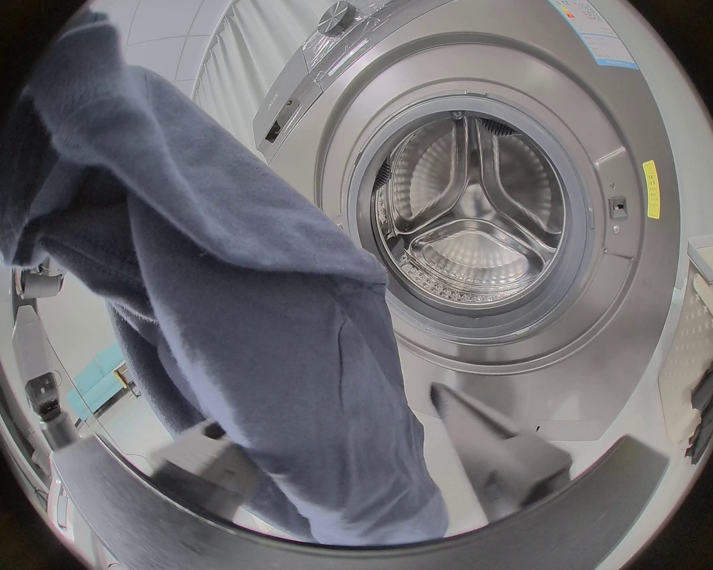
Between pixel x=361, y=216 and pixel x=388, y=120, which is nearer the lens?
The nearer to the camera, of pixel x=388, y=120 and pixel x=361, y=216, is pixel x=388, y=120.
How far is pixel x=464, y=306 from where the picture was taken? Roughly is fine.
In this image, the depth of pixel x=464, y=306 is roughly 317mm.
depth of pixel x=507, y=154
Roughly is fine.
The camera sees pixel x=507, y=154 at a depth of 306mm.
